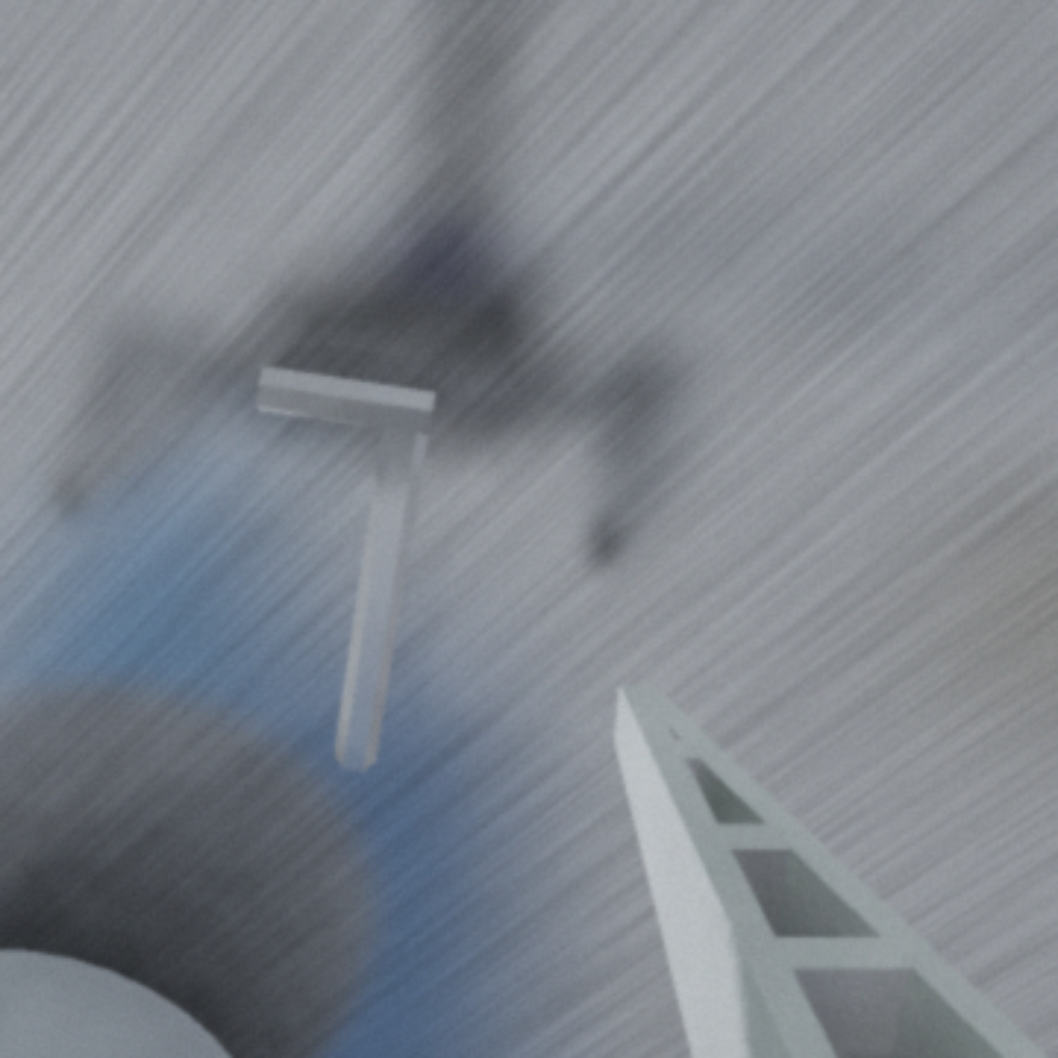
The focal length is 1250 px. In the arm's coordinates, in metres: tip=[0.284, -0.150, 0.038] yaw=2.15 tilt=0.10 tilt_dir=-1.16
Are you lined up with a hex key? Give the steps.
Hex key: at (383, 539)
Where the gripper would land: (299, 602)
Gap right in the picture ≈ 0.013 m
Gap up in the picture ≈ 0.014 m
Picture right, in the arm's axes = (cos(yaw), sin(yaw)) = (cos(2.15), sin(2.15)) = (-0.547, 0.837)
Picture up, in the arm's axes = (-sin(yaw), cos(yaw)) = (-0.837, -0.547)
Move = gap right * picture right + gap up * picture up = 0.013 * (-0.547, 0.837) + 0.014 * (-0.837, -0.547) = (-0.019, 0.003) m
Goal = tip + move = (0.284, -0.150) + (-0.019, 0.003) = (0.265, -0.147) m
Length of the move = sqrt((-0.019)^2 + 0.003^2) = 0.019 m
Lined up (within 0.02 m)? 0.019 < 0.02, so yes
